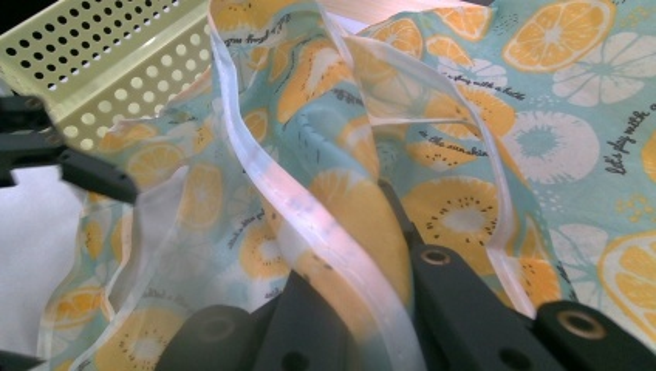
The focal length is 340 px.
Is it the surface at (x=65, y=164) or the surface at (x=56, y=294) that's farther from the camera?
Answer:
surface at (x=56, y=294)
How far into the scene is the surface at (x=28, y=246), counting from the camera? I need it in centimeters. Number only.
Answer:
29.2
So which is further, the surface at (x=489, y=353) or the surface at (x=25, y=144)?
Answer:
surface at (x=25, y=144)
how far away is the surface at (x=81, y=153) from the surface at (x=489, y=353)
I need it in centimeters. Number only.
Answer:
20.2
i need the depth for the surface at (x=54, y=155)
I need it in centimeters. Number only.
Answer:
17.0
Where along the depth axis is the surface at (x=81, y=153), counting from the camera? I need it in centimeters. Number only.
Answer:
17.5
